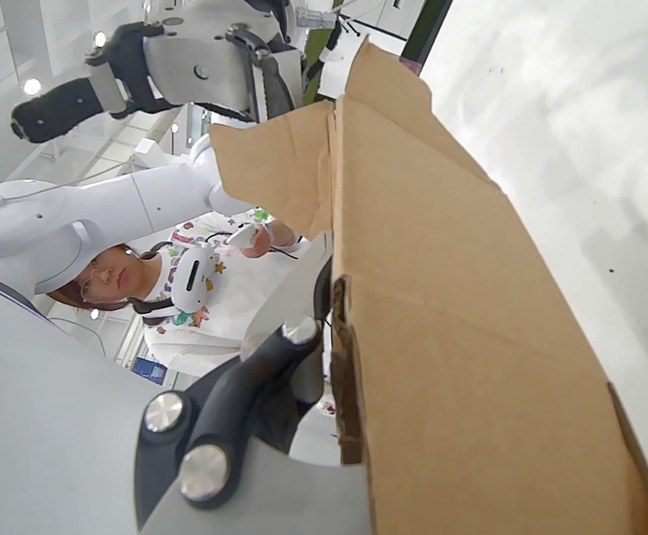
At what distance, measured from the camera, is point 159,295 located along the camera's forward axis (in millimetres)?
898

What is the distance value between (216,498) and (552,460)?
0.065 metres

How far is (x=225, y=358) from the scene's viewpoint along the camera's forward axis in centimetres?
90.9

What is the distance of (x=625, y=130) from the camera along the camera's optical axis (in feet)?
0.592

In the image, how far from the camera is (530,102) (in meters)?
0.263

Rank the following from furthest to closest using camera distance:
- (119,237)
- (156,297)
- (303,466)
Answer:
(156,297)
(119,237)
(303,466)

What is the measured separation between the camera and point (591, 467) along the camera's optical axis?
73 millimetres

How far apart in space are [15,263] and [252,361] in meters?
0.485

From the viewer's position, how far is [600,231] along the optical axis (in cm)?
19.5

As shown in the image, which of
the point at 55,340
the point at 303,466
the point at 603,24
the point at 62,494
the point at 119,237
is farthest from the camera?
the point at 119,237

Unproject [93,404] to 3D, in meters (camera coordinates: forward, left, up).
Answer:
(0.366, 0.226, -0.133)

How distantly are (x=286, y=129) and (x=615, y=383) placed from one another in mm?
215

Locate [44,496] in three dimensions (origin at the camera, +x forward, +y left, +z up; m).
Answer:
(0.309, 0.233, -0.192)

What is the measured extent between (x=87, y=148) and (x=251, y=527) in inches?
252.10

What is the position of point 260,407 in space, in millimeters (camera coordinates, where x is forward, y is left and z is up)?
(74, 13, -28)

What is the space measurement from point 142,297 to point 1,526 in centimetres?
65.0

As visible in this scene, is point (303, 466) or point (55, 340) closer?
point (303, 466)

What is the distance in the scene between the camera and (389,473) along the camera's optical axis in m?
0.061

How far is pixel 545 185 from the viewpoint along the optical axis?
9.51 inches

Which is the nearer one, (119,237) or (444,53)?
(444,53)

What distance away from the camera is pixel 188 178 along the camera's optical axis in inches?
20.21

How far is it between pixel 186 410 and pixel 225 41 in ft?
0.569

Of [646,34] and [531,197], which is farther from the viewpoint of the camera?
[531,197]
